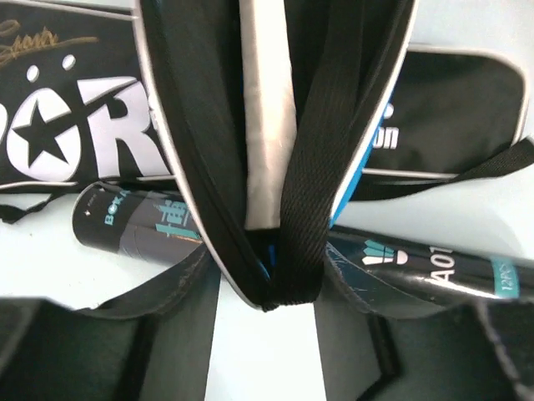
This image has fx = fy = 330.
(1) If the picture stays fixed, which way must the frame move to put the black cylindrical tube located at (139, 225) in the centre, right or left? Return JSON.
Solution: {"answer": "left"}
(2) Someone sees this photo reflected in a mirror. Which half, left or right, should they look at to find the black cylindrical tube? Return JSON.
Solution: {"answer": "right"}
